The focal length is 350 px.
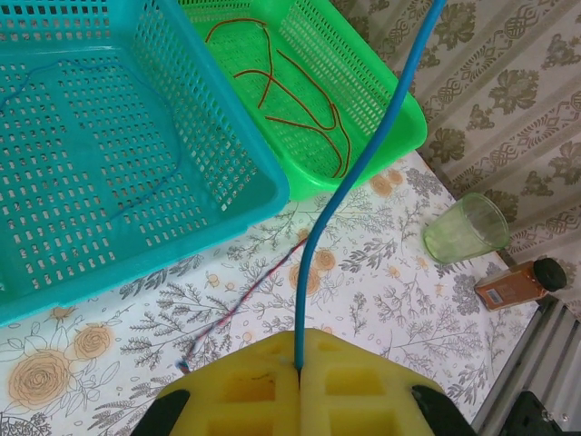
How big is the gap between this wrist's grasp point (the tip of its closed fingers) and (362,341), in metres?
0.345

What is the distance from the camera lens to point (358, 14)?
67.2 centimetres

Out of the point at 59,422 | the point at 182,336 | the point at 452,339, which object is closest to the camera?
the point at 59,422

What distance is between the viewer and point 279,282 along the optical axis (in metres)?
0.401

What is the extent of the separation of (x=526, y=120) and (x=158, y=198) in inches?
21.46

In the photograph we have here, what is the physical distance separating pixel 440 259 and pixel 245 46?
0.441 metres

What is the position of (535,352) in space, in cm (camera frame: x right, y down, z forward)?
(35.8, 19.9, 51.8)

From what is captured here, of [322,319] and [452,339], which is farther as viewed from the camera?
[452,339]

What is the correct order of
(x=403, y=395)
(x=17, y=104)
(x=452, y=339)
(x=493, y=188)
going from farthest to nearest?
(x=493, y=188) → (x=452, y=339) → (x=17, y=104) → (x=403, y=395)

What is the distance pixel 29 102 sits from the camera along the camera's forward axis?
1.211 ft

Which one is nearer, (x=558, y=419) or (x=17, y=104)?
(x=17, y=104)

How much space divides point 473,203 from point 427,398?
0.488 m

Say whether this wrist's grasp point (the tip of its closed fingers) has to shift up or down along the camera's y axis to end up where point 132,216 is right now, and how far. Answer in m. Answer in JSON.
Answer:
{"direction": "up", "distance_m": 0.036}

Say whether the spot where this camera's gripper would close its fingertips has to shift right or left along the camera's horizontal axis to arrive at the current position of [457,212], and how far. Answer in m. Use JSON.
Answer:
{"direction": "right", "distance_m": 0.212}

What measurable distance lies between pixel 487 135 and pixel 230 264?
1.586ft

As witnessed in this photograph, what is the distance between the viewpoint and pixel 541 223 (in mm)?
581

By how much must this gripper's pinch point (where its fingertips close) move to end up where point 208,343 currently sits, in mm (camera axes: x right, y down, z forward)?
(-84, 86, 246)

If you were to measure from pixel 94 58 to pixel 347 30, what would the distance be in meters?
0.350

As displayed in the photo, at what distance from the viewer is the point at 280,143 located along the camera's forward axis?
36.2 centimetres

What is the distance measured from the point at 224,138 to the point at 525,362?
0.515m

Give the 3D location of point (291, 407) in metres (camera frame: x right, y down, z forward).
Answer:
(0.000, 0.032, 0.060)

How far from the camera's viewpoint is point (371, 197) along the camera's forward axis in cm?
52.7

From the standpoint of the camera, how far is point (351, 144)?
21.71 inches

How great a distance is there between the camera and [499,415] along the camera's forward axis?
0.441m

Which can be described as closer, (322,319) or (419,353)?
(322,319)

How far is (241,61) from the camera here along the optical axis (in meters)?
0.537

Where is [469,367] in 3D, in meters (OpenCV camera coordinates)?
(0.231, 0.195, 0.459)
